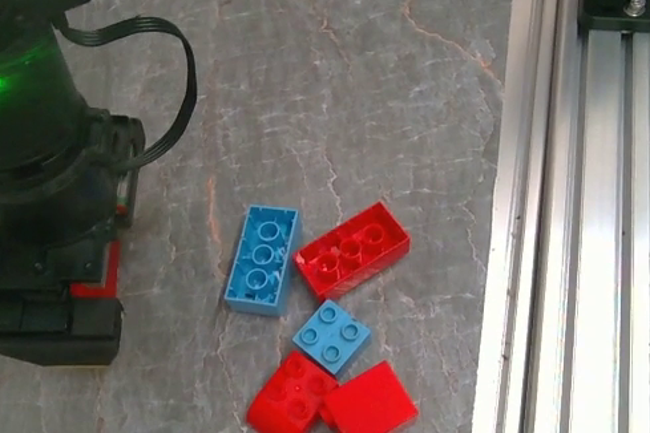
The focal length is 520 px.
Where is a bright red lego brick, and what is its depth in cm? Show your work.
Position in the image: (372, 241)
Edges: (307, 280), (399, 224)
Apparent size = √((399 - 307)² + (280 - 224)²) = 108 px
Physical size ≈ 6.4 cm
Distance from the camera = focal length × physical size / apparent size = 520 × 6.4 / 108 = 30.8 cm
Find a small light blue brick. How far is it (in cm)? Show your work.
Position in the image: (331, 338)
Edges: (311, 319), (355, 357)
Apparent size = √((355 - 311)² + (357 - 319)²) = 58 px
Physical size ≈ 3.3 cm
Distance from the camera = focal length × physical size / apparent size = 520 × 3.3 / 58 = 29.6 cm
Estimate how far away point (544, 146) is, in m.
0.348
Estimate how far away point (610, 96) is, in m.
0.355
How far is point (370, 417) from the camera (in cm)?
25.9
